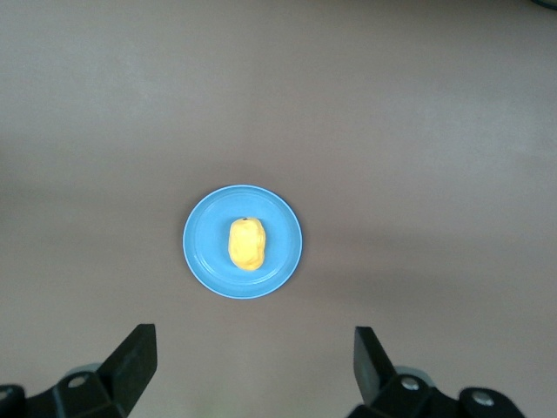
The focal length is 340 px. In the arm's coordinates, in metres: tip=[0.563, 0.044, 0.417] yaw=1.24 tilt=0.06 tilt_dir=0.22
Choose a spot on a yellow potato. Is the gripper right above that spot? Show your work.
Yellow potato: pixel (246, 241)
Spot straight below the gripper: (263, 204)
Gap right in the image ≈ -0.028 m
Gap up in the image ≈ -0.052 m
Image right, in the arm's axes = (cos(yaw), sin(yaw)) = (cos(1.24), sin(1.24)) = (0.325, 0.946)
Image up, in the arm's axes = (-sin(yaw), cos(yaw)) = (-0.946, 0.325)
Move = gap right × image right + gap up × image up = -0.028 × (0.325, 0.946) + (-0.052) × (-0.946, 0.325) = (0.040, -0.043) m
Goal = tip + move = (0.563, 0.044) + (0.040, -0.043) = (0.603, 0.001) m
Distance to move = √(0.040² + (-0.043)²) = 0.059 m
Lined up (within 0.02 m)? 0.059 ≥ 0.02, so no
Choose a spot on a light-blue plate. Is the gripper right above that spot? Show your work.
Light-blue plate: pixel (229, 204)
Spot straight below the gripper: (263, 204)
Gap right in the image ≈ -0.058 m
Gap up in the image ≈ 0.002 m
Image right, in the arm's axes = (cos(yaw), sin(yaw)) = (cos(1.24), sin(1.24)) = (0.325, 0.946)
Image up, in the arm's axes = (-sin(yaw), cos(yaw)) = (-0.946, 0.325)
Move = gap right × image right + gap up × image up = -0.058 × (0.325, 0.946) + 0.002 × (-0.946, 0.325) = (-0.021, -0.054) m
Goal = tip + move = (0.563, 0.044) + (-0.021, -0.054) = (0.542, -0.010) m
Distance to move = √((-0.021)² + (-0.054)²) = 0.058 m
Lined up (within 0.02 m)? 0.058 ≥ 0.02, so no
